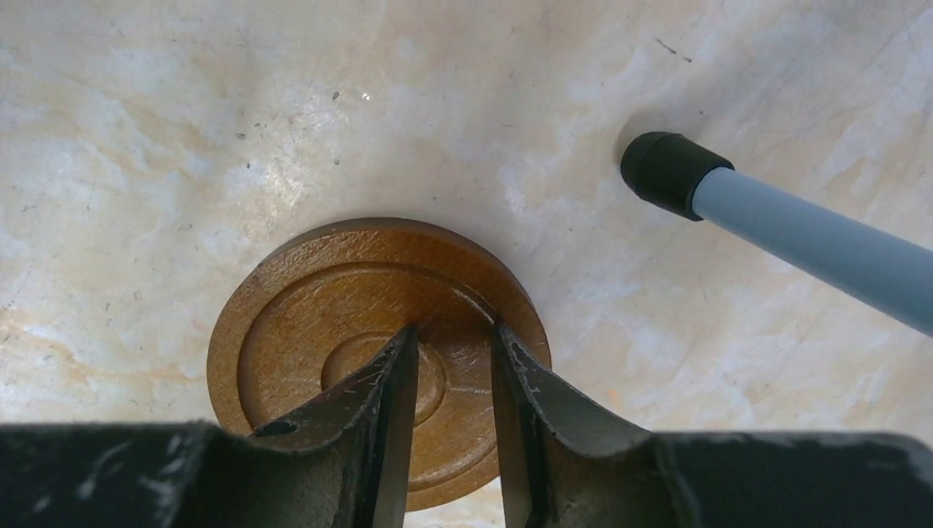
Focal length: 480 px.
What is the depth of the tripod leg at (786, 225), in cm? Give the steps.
Real span: about 1.3 cm
Edge pixels: (773, 254), (799, 199)
Span in the image = sqrt((799 - 773)^2 + (254 - 199)^2) = 61 px
Depth = focal length * real span / span in the image = 480 * 1.3 / 61 = 10.2 cm
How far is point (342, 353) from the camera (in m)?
0.152
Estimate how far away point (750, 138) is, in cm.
14.2
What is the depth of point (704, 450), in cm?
3.3
